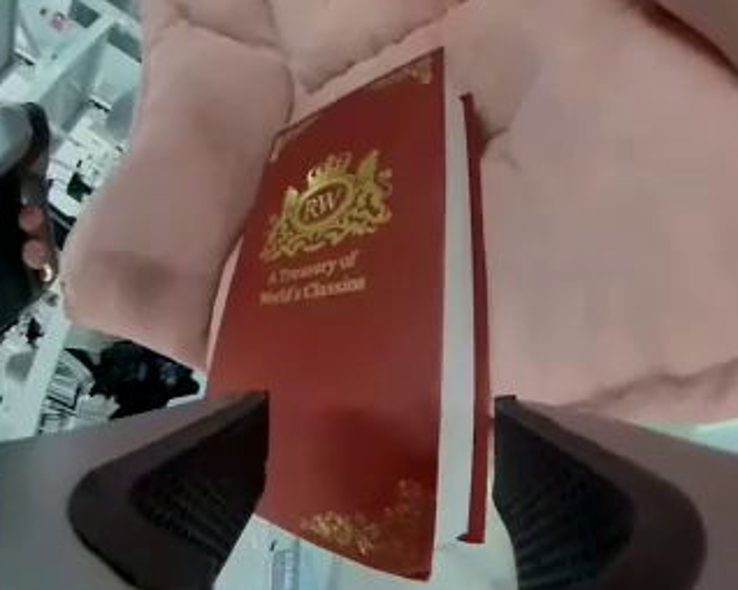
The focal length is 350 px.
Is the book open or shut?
shut
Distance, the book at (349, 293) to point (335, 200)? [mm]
64mm.
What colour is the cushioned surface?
pink
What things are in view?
red book, pink cushioned surface, gripper jaws, part of a hand, background clutter
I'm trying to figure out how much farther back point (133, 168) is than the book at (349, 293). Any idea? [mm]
134mm.
